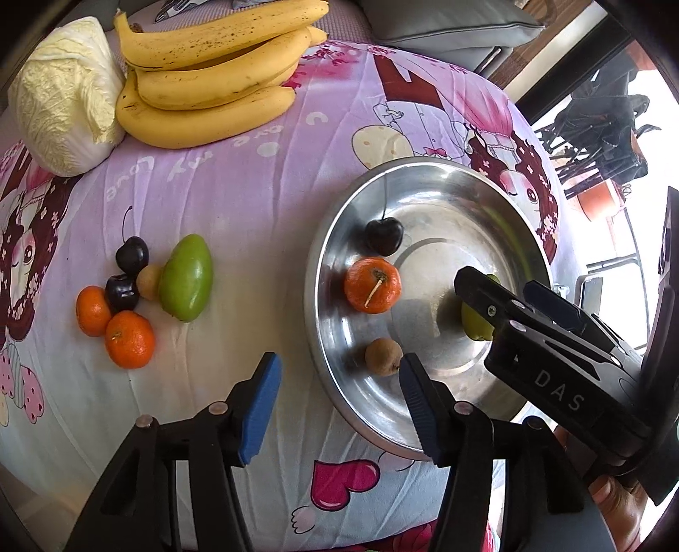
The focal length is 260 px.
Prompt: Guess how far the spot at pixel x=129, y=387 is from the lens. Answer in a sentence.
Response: The estimated depth of the spot at pixel x=129, y=387 from the camera is 141 millimetres.

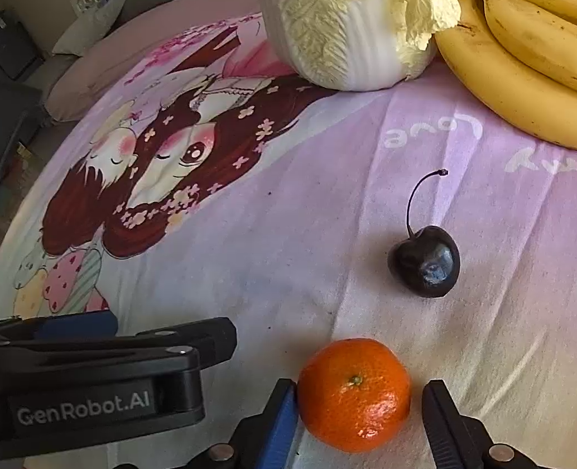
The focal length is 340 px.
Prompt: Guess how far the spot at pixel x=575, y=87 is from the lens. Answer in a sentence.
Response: The estimated depth of the spot at pixel x=575, y=87 from the camera is 123 millimetres.

